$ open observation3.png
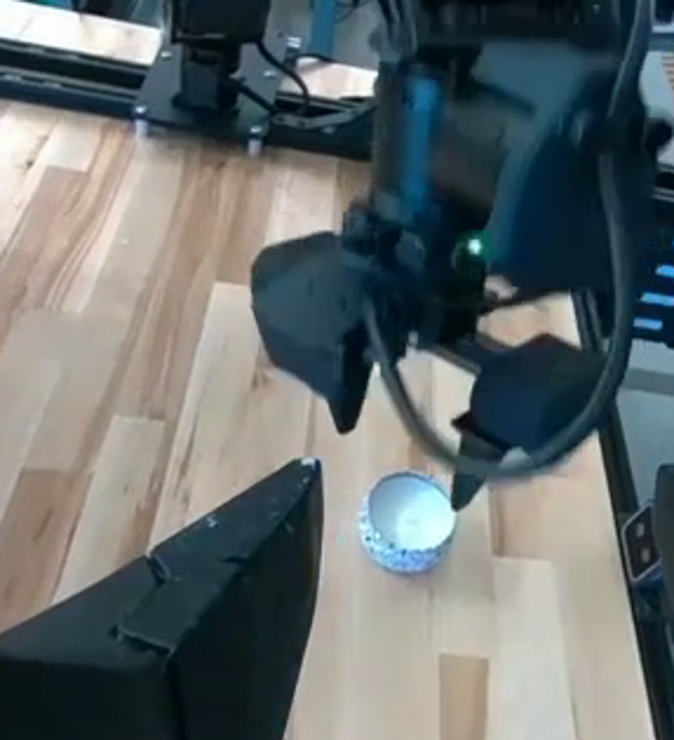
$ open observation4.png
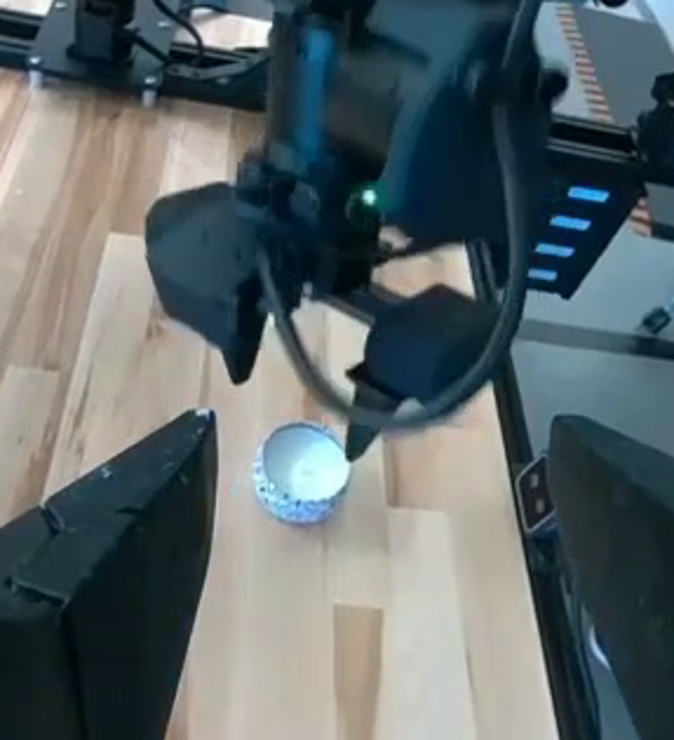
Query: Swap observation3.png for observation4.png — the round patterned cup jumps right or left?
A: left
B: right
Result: A: left
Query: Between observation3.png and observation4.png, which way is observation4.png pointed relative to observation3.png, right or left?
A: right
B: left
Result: A: right
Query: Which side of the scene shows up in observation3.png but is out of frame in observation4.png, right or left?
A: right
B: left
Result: B: left
